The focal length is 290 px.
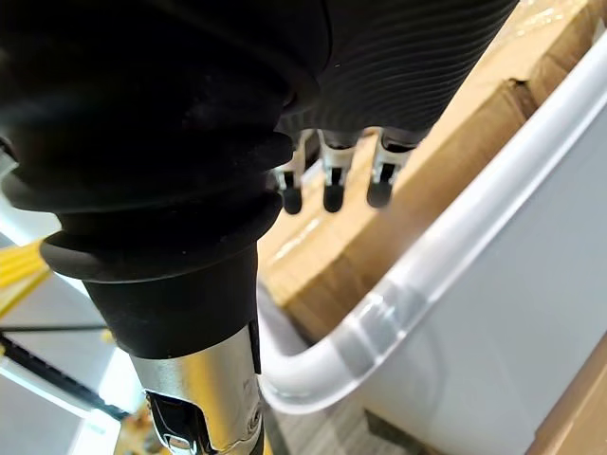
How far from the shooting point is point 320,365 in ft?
0.540

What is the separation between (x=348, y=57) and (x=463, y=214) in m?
0.142

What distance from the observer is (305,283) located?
20.3cm

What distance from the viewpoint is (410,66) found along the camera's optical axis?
0.068 metres

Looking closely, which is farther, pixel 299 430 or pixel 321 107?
pixel 299 430

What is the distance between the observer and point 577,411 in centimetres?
32.4

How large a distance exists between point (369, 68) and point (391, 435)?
673 mm

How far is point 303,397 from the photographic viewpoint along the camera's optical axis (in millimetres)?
165

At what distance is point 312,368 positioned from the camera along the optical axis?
0.166 m

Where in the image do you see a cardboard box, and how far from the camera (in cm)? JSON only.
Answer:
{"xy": [473, 133], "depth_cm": 21.8}

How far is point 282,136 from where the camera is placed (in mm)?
61

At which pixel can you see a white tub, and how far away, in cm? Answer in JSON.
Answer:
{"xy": [426, 274], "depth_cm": 17.0}

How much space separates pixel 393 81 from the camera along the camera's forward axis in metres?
0.072

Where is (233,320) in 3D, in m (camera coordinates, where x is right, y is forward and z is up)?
(-0.014, 0.065, -0.018)

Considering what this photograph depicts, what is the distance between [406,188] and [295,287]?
10.8cm

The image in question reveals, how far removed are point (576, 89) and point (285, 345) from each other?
25.4 centimetres

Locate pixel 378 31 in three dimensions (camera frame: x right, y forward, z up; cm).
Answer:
(1.7, 5.8, 4.2)

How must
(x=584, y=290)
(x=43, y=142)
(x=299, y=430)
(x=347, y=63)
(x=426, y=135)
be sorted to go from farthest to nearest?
(x=299, y=430)
(x=584, y=290)
(x=426, y=135)
(x=347, y=63)
(x=43, y=142)

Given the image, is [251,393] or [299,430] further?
[299,430]
